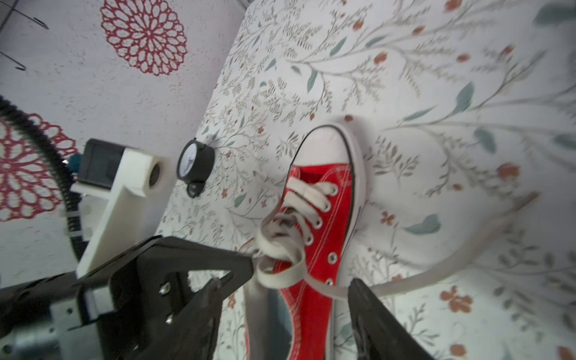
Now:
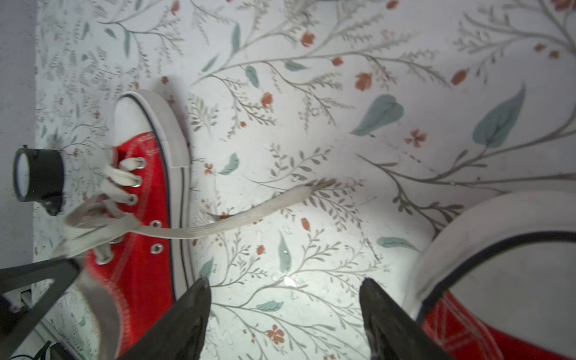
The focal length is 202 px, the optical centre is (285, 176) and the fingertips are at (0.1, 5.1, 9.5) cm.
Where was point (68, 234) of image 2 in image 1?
[258, 235]
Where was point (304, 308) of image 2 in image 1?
out of view
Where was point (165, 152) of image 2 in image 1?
[355, 187]
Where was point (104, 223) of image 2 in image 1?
[293, 236]
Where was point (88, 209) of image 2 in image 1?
[275, 217]
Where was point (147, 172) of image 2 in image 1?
[337, 200]
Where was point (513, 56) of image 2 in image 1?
out of view
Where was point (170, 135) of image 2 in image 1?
[360, 172]
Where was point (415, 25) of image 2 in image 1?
out of view
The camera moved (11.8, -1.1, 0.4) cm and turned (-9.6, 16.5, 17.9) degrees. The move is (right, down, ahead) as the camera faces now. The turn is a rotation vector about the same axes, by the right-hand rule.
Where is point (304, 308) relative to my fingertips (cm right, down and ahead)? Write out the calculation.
In image 1: out of view, so can't triangulate
Depth by eye ≈ 16.1 cm
Right of the camera ≈ 1.5 cm
Down from the camera ≈ 9.8 cm
From the fingertips = (right, down, depth) - fingertips = (1.5, 9.8, 16.1) - (0.1, 5.1, 9.5) = (1.4, 4.7, 6.6) cm
Between the fingers? no
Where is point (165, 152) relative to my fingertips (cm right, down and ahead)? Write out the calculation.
In image 1: (355, 187)
Lens distortion: small
With the camera's turn undone = (355, 187) rotated by (9.6, -16.5, -17.9) degrees = (290, 141)
Disparity in x = 290 - 165 = 125 px
Pixels from centre = 290 - 285 = 5 px
Depth = (focal length · move right - pixels from centre · move ahead) / disparity = (202 · 11.8 - 5 · 0.4) / 125 = (2383.6 - 2) / 125 = 2381.6 / 125 = 19.1 cm
Right of the camera ≈ -11.5 cm
Down from the camera ≈ -2.1 cm
From the fingertips = (right, down, depth) - fingertips = (-11.5, -2.1, 19.1) - (0.1, 5.1, 9.5) = (-11.6, -7.2, 9.6) cm
Between the fingers? no
